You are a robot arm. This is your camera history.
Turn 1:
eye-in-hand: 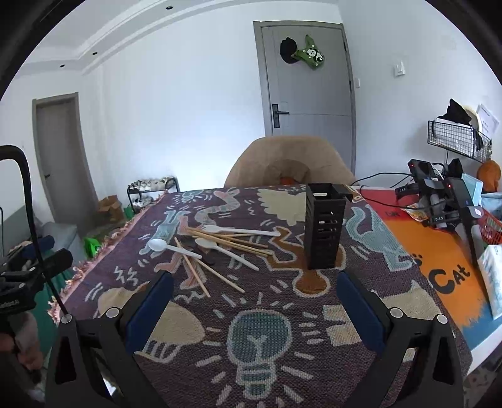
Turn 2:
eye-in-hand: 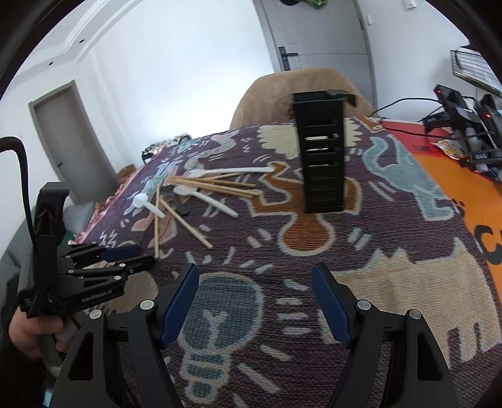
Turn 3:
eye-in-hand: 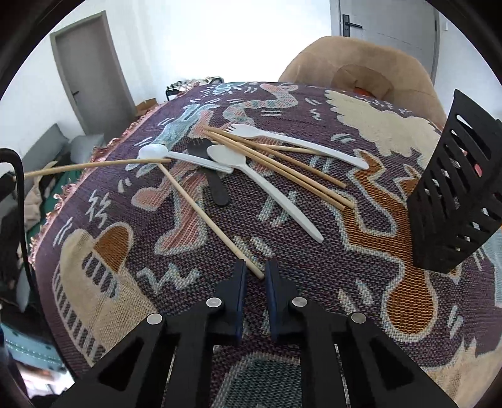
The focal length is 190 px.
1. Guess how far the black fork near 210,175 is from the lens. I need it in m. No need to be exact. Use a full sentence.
The z-distance from the camera to the black fork near 210,175 is 0.2 meters.
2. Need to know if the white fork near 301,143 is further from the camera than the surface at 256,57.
Nope
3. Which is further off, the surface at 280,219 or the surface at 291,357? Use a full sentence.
Seen from the camera, of the surface at 280,219 and the surface at 291,357 the further one is the surface at 280,219.
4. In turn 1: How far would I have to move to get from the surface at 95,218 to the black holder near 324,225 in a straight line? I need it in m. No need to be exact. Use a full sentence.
The surface at 95,218 and the black holder near 324,225 are 3.0 meters apart.
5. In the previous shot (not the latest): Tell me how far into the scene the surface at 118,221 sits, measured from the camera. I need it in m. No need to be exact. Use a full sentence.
Seen from the camera, the surface at 118,221 lies at a depth of 0.3 meters.
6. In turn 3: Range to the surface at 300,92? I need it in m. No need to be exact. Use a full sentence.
The surface at 300,92 lies at roughly 0.3 meters from the camera.
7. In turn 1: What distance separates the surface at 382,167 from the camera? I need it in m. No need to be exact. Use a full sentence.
The camera is separated from the surface at 382,167 by 1.1 meters.
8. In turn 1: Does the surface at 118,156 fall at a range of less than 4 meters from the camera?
Yep
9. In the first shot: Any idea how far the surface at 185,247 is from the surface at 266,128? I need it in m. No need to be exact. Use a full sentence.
A straight line from the surface at 185,247 to the surface at 266,128 would be 1.6 meters long.
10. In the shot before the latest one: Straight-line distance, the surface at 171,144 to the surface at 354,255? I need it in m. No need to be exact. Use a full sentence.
The real-world distance between the surface at 171,144 and the surface at 354,255 is approximately 2.0 meters.
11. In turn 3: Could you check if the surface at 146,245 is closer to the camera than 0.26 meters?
Yep
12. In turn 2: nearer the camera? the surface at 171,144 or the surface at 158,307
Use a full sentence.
Weighing the surface at 171,144 against the surface at 158,307 for camera distance, the nearer is the surface at 158,307.
